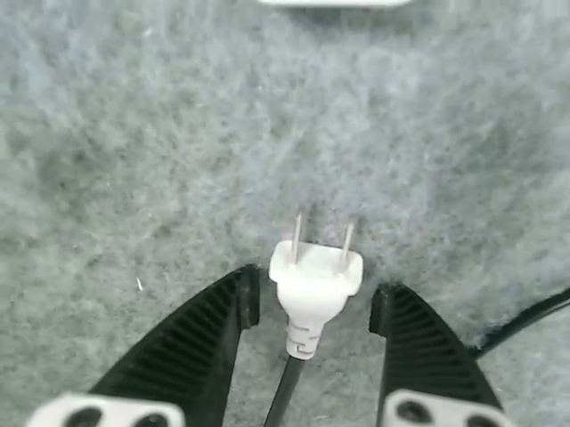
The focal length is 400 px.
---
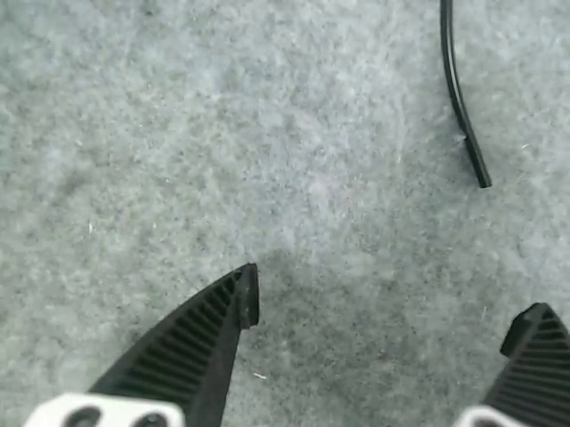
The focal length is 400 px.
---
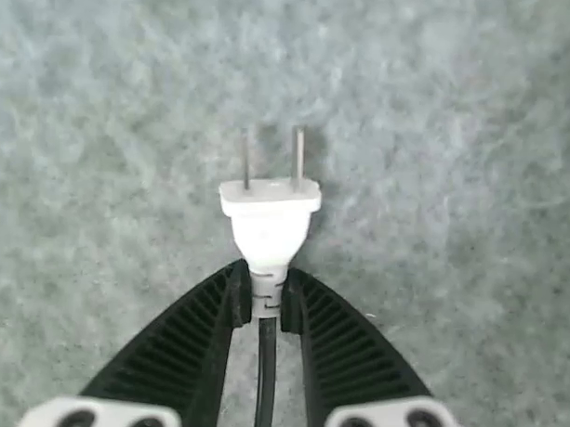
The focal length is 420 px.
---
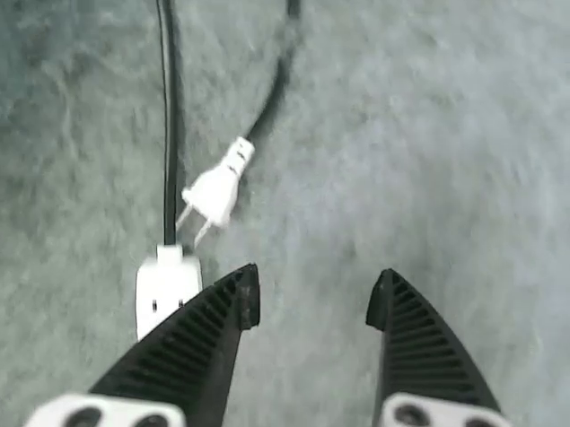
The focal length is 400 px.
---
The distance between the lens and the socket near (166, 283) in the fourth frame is nineteen centimetres.
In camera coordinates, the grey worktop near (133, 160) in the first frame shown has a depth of ten centimetres.
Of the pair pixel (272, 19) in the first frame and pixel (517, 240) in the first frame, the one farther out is pixel (517, 240) in the first frame.
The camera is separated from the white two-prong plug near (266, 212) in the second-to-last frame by ten centimetres.
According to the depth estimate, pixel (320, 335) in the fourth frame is twenty-three centimetres from the camera.
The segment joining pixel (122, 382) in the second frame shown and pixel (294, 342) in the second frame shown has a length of six centimetres.
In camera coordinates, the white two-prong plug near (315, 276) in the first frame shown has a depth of eleven centimetres.
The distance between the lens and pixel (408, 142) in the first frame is ten centimetres.
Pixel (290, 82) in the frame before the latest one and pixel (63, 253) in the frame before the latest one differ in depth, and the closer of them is pixel (290, 82) in the frame before the latest one.
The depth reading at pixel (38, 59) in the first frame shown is nine centimetres.
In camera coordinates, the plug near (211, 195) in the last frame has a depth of nineteen centimetres.
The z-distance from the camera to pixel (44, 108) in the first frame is ten centimetres.
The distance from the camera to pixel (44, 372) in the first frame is fourteen centimetres.
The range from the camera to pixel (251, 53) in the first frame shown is nine centimetres.
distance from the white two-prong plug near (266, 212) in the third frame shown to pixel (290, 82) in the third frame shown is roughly three centimetres
